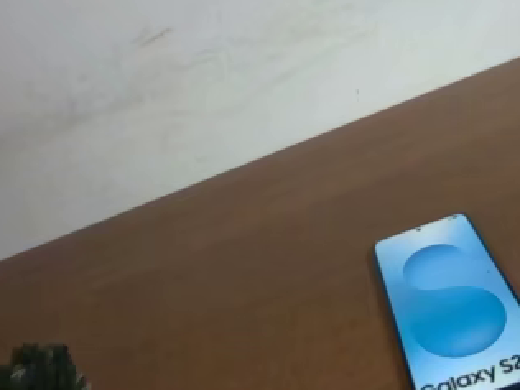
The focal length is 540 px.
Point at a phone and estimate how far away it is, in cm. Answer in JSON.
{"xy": [479, 359], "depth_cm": 29.1}
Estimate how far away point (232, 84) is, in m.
0.59
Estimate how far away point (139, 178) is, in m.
0.61
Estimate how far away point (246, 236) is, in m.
0.49
